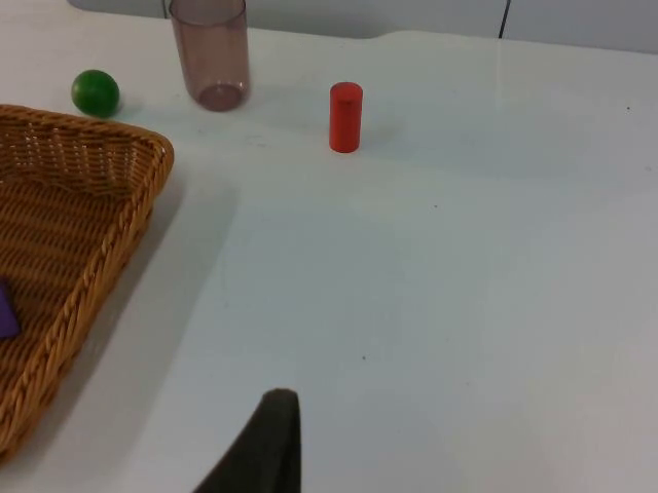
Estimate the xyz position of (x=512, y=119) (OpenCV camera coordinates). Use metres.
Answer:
(0.187, -0.146, 0.637)

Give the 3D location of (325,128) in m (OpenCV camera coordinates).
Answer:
(-0.002, -0.134, 0.620)

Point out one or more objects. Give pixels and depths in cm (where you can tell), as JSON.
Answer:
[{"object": "basket", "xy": [155, 155], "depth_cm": 49.3}, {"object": "purple block", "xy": [4, 307]}]

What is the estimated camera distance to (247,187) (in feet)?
1.843

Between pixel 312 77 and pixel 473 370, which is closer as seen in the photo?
pixel 473 370

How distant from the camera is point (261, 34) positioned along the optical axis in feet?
2.408

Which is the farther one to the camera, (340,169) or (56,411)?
(340,169)

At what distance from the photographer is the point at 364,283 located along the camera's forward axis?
491 mm

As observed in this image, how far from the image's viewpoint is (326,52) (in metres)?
0.711

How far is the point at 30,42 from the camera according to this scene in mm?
708

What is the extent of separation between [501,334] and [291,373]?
0.515 ft

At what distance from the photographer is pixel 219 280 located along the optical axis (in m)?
0.489

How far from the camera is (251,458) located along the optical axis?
0.089m

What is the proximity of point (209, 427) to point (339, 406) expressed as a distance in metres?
0.087

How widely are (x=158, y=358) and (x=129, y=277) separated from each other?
82 millimetres

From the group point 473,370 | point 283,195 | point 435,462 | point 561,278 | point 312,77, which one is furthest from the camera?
point 312,77

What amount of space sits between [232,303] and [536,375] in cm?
22.6

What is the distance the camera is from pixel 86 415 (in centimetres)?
41.2
